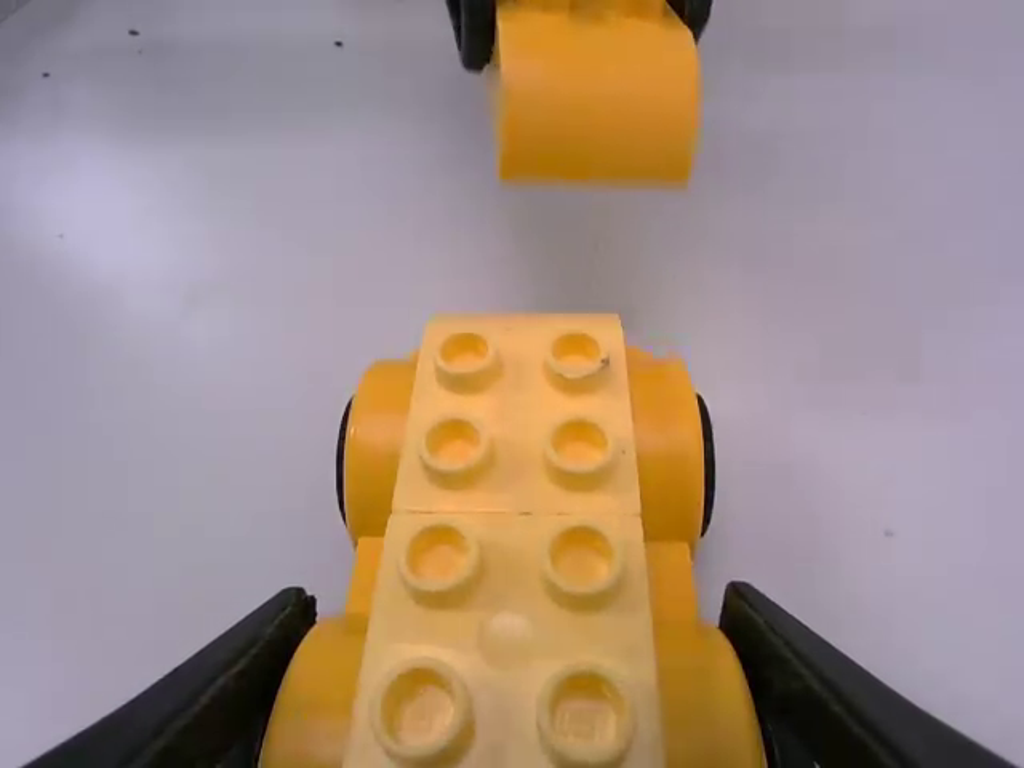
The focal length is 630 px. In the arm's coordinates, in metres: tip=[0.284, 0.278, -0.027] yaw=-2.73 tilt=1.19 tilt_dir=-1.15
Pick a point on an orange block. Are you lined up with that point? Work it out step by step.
Orange block: at (596, 100)
Going straight down, the gripper lands at: (518, 621)
Gap right in the picture ≈ 0.014 m
Gap up in the picture ≈ 0.060 m
Picture right, in the arm's axes = (cos(yaw), sin(yaw)) = (cos(-2.73), sin(-2.73)) = (-0.916, -0.400)
Picture up, in the arm's axes = (-sin(yaw), cos(yaw)) = (0.400, -0.916)
Move = gap right · picture right + gap up · picture up = 0.014 · (-0.916, -0.400) + 0.060 · (0.400, -0.916) = (0.011, -0.061) m
Goal = tip + move = (0.284, 0.278) + (0.011, -0.061) = (0.295, 0.217) m
Distance to move = √(0.011² + (-0.061)²) = 0.062 m
Lined up (within 0.02 m)? 0.062 ≥ 0.02, so no
